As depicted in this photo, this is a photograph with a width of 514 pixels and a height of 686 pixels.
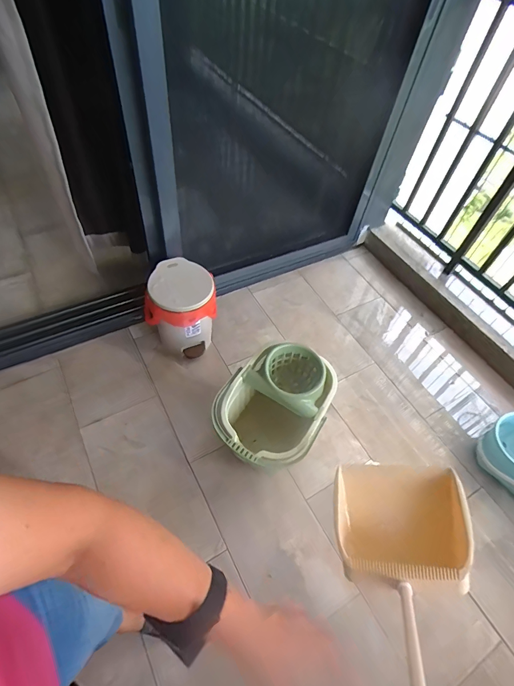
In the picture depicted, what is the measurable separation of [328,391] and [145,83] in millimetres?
1028

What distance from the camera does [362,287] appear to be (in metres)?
2.682

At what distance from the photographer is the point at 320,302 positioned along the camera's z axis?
189.2cm

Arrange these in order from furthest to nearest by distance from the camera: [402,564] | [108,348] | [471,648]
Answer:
[108,348]
[471,648]
[402,564]

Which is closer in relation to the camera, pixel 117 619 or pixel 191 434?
pixel 117 619

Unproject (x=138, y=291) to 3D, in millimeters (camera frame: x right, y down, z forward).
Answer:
(-618, -270, 1868)

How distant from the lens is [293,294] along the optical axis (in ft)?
6.321

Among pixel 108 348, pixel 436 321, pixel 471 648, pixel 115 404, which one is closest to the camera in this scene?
pixel 471 648

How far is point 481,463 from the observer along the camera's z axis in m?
1.411

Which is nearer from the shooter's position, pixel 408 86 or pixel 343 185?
pixel 408 86

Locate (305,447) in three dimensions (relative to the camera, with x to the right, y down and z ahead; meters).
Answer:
(0.146, 0.316, 1.082)

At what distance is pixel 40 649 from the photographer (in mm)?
382

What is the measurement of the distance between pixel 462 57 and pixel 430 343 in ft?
4.810

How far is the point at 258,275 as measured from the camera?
1.998 metres

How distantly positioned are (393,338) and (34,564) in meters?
2.450

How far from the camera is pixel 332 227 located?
208.5 cm

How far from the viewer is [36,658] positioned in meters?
0.366

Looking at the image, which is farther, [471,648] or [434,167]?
[434,167]

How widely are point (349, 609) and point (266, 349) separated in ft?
2.829

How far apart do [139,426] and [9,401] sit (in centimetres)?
53.3

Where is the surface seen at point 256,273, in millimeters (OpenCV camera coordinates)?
(-2, -386, 1991)

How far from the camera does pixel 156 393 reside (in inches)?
59.71

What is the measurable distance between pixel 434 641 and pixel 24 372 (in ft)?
6.051
